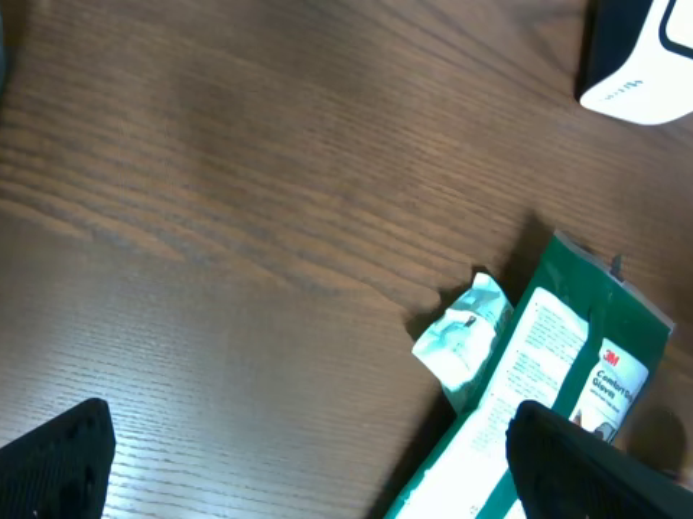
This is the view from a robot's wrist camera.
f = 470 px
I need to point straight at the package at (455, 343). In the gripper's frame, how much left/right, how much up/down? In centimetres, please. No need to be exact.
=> Aligning the claw with the package at (455, 343) in the tool frame takes 10 cm right and 12 cm down.
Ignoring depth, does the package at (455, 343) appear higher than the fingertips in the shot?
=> Yes.
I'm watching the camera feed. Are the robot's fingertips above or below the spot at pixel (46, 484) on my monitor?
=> The robot's fingertips appear above the spot at pixel (46, 484) in the photo.
